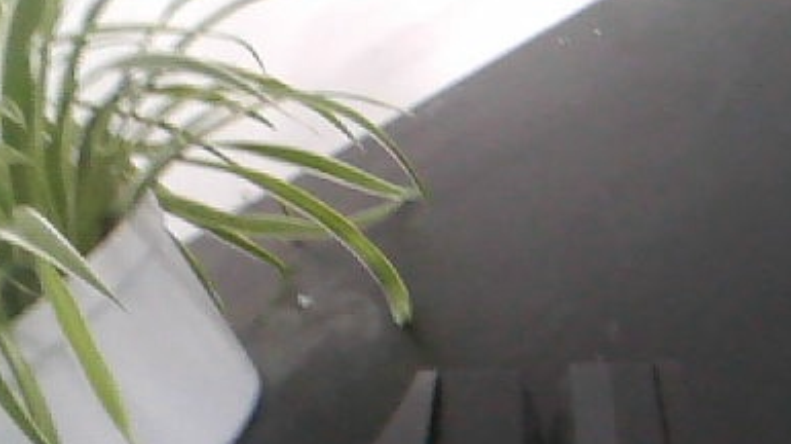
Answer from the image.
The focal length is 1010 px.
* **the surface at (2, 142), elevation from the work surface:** 0.194 metres
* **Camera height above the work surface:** 0.241 metres
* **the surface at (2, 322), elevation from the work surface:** 0.131 metres
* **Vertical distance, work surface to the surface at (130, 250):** 0.117 metres
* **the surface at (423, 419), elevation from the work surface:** 0.187 metres
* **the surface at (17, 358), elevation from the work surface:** 0.118 metres
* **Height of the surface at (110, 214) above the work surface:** 0.134 metres
